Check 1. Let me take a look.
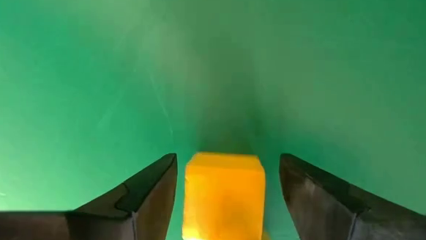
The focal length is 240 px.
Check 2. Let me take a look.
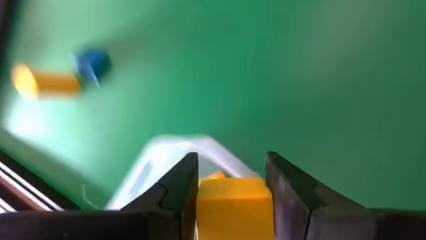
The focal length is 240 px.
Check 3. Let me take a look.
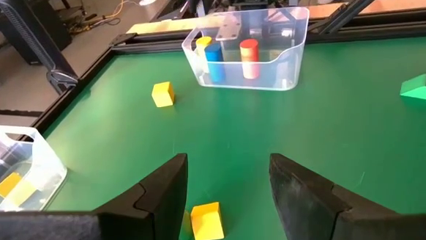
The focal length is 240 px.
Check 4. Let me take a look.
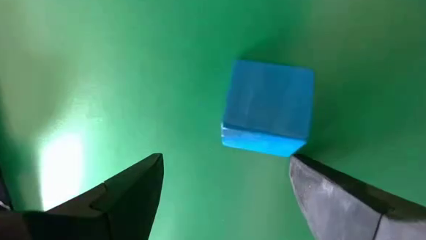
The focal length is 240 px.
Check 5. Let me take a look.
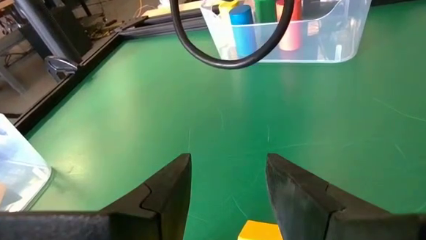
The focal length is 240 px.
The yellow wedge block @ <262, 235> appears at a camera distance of 149 mm.
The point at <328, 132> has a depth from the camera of 214 mm.
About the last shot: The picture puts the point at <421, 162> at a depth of 173 mm.
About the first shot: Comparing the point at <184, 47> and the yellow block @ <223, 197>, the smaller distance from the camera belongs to the yellow block @ <223, 197>.
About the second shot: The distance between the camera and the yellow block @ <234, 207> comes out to 86 mm.
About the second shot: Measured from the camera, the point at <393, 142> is 216 mm away.
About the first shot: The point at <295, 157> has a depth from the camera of 100 mm.
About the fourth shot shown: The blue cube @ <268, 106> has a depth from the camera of 75 mm.
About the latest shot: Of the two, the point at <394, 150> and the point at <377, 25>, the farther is the point at <377, 25>.
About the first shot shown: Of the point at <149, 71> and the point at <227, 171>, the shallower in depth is the point at <227, 171>.
